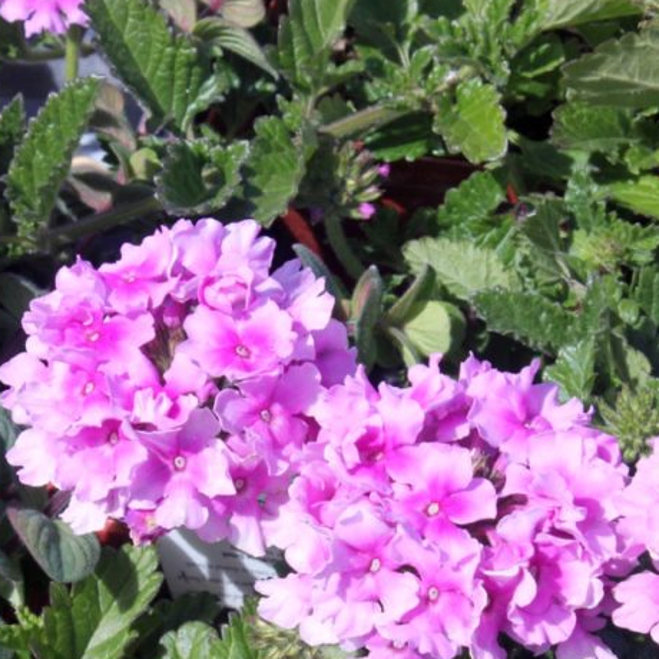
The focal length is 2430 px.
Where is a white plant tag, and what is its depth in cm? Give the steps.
Pixel: (211, 568)
Edges: (159, 555), (278, 575)
Apparent span = sqrt((278 - 159)^2 + (575 - 555)^2) = 121 px
Actual span: about 2.4 cm
Distance = focal length * actual span / apparent span = 2430 * 2.4 / 121 = 48.2 cm
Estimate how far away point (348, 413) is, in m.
0.386
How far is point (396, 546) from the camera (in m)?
0.373
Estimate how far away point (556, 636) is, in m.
0.379
